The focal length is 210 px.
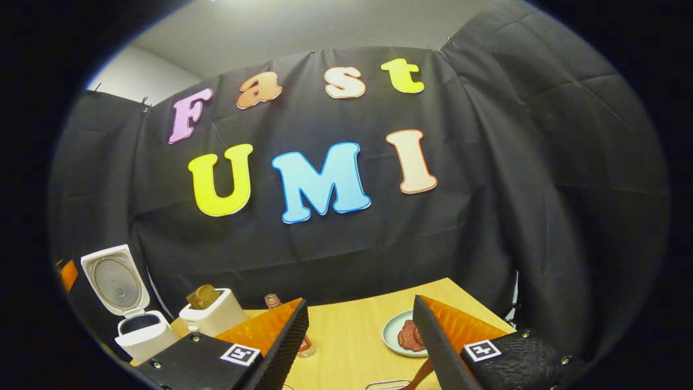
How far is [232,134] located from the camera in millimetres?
792

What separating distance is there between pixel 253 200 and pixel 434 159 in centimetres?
77.6

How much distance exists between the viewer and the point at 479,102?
77.6cm

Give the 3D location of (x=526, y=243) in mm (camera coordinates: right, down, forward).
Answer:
(677, 190, 563)

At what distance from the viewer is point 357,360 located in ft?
1.150

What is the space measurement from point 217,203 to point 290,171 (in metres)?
0.356

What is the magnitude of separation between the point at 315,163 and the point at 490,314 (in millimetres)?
841

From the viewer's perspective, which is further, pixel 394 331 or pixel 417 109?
pixel 417 109

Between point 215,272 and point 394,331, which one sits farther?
point 215,272

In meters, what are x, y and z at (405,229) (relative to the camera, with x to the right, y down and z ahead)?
(0.234, 0.155, 0.815)

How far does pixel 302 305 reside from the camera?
0.419 feet

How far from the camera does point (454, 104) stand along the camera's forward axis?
84.8cm

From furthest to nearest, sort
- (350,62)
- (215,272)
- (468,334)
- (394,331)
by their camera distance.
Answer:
(350,62) > (215,272) > (394,331) > (468,334)

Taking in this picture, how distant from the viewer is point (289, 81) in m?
0.823

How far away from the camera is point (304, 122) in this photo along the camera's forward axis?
0.835 m

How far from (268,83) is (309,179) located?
57.4cm

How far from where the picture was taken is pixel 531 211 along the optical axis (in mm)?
572

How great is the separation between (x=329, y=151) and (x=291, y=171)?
0.579 ft

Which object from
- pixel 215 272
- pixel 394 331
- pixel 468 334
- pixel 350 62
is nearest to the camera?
pixel 468 334

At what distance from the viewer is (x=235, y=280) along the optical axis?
0.779 m

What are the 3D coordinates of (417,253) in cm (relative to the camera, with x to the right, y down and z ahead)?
(28.8, 26.8, 80.6)

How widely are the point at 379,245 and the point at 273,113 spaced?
776 millimetres

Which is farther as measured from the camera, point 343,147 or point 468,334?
point 343,147
